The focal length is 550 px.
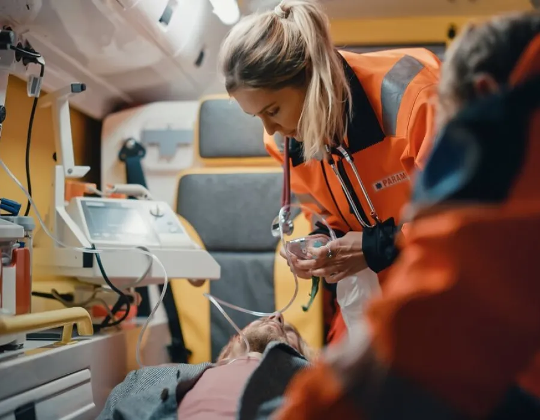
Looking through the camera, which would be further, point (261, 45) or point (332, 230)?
point (332, 230)

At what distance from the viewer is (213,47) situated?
258 centimetres

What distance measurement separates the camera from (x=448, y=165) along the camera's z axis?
54 cm

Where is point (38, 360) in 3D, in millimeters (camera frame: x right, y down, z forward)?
(-478, 311, 1137)

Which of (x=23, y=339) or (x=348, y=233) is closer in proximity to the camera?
(x=23, y=339)

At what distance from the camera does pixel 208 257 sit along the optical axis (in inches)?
67.2

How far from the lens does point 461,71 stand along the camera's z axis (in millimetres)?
624

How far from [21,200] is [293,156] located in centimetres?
86

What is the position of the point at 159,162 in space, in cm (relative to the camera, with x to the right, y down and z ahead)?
(-49, -21, 242)

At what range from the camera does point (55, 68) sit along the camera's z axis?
194 cm

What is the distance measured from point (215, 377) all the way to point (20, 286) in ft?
1.63

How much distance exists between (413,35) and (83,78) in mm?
1429

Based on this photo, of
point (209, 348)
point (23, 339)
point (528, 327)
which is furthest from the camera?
point (209, 348)

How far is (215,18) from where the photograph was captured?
241 centimetres

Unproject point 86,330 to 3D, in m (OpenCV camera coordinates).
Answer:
(-0.47, 0.31, 1.41)

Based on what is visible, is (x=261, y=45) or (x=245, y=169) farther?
(x=245, y=169)

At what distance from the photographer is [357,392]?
0.54m

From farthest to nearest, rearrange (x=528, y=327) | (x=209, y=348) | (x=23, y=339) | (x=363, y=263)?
(x=209, y=348), (x=363, y=263), (x=23, y=339), (x=528, y=327)

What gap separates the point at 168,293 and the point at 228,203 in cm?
43

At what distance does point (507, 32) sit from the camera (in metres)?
0.61

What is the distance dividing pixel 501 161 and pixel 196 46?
2066 millimetres

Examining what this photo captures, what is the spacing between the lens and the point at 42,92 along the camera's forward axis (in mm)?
1991

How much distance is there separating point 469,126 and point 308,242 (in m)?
1.04
